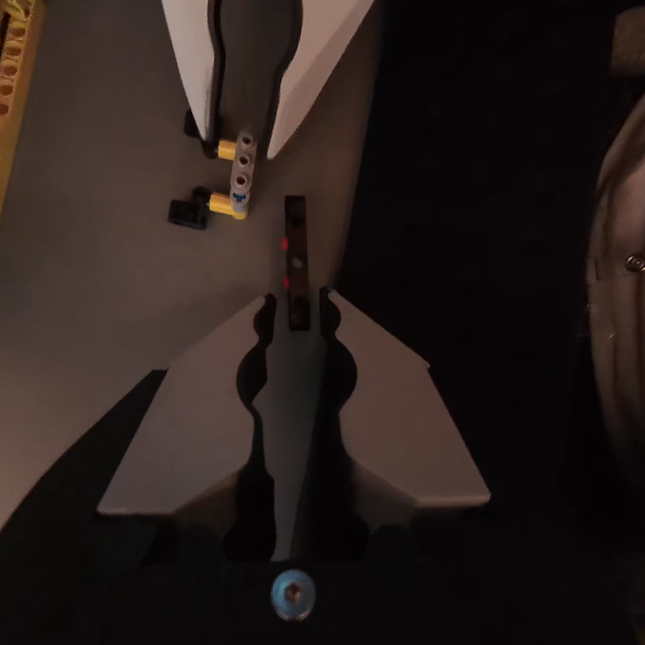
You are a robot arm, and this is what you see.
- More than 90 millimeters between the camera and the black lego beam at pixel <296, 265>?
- yes
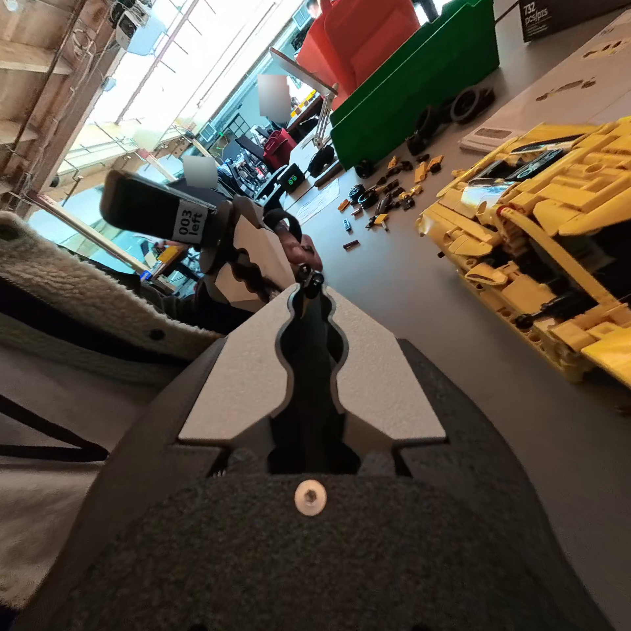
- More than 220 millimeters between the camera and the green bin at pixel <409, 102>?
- yes
